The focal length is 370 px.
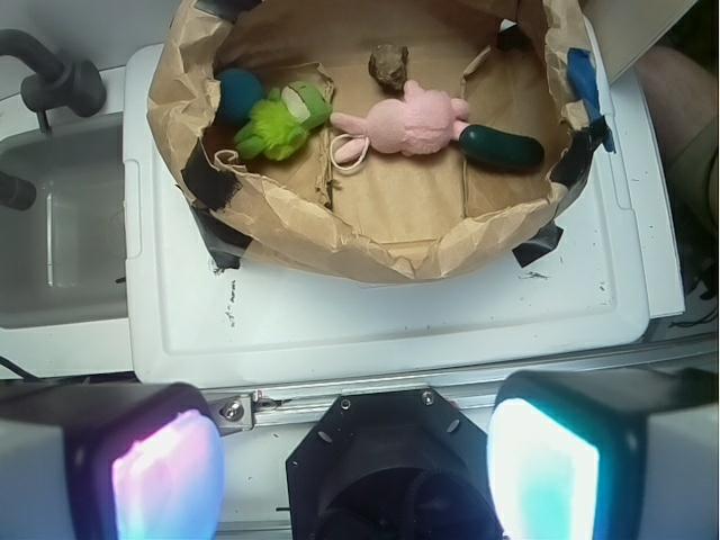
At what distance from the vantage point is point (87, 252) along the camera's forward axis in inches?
14.88

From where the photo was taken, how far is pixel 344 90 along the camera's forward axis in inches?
11.91

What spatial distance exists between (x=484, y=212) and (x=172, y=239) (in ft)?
0.81

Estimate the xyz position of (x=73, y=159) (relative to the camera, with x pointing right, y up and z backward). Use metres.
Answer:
(-0.276, 0.120, -0.363)

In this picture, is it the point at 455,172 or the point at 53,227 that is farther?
the point at 53,227

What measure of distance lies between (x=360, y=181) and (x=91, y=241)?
0.962 ft

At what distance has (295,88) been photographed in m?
0.27

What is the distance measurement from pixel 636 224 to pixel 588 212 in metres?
0.04

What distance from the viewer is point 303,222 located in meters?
0.17

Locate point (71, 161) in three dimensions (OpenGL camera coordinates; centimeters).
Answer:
(-28.0, 11.8, -36.4)

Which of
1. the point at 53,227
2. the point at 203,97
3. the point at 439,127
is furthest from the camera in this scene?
the point at 53,227

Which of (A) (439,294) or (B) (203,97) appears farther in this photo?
(A) (439,294)

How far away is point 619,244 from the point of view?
289 mm

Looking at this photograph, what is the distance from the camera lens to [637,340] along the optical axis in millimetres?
285

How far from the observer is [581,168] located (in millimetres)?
167

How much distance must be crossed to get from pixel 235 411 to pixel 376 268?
18.5 centimetres

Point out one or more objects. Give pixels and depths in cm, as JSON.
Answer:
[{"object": "sink", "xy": [66, 246], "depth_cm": 38.2}]

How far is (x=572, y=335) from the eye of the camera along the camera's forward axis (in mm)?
283
